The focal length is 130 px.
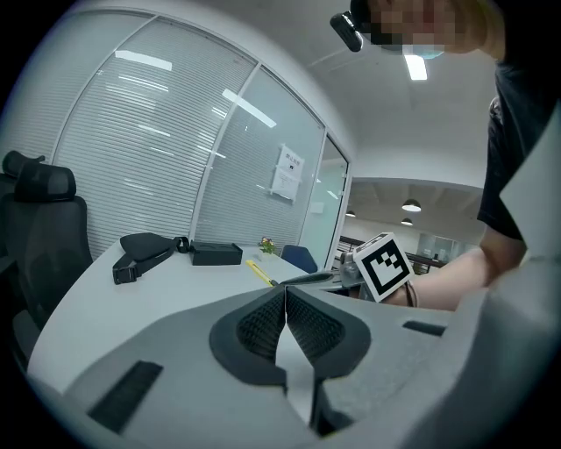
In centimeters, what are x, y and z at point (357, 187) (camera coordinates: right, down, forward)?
(241.9, -116.1, 383.9)

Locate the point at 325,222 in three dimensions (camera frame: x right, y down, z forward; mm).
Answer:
(637, -15, 1867)

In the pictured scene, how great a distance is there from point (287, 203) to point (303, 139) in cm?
69.4

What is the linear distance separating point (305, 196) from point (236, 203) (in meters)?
0.754

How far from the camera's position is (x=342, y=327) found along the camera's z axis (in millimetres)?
53

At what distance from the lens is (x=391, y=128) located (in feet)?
5.316

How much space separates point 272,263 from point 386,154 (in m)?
2.431

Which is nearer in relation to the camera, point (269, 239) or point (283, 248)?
point (269, 239)

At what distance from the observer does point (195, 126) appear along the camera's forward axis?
623 millimetres

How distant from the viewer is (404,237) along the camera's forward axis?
4000 mm

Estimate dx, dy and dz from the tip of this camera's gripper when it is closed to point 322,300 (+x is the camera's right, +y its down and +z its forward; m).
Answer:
(0.017, -0.006, -0.037)

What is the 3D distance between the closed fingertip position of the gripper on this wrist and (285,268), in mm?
688

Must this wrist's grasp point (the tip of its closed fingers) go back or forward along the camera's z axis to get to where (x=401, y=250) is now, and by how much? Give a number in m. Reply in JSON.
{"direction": "forward", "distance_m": 0.019}

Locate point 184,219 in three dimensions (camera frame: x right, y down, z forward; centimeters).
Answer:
(-60.1, -2.2, 71.0)

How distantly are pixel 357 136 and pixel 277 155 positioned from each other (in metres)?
2.040

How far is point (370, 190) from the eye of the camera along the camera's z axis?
3.761 metres

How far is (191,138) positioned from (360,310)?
1.001m

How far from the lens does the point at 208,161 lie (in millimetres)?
730

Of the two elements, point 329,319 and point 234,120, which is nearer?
point 329,319

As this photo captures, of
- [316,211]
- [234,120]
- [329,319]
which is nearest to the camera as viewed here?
[329,319]

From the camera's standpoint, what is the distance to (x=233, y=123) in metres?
0.774

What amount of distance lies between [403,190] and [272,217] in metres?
4.117

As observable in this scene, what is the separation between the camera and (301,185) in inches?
51.70

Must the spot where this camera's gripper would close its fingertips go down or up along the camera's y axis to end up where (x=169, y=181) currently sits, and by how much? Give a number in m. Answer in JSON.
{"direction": "up", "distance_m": 0.293}

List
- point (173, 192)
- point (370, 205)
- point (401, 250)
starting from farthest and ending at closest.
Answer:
point (370, 205)
point (173, 192)
point (401, 250)

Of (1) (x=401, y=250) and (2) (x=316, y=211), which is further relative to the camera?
(2) (x=316, y=211)

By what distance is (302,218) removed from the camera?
142.0 cm
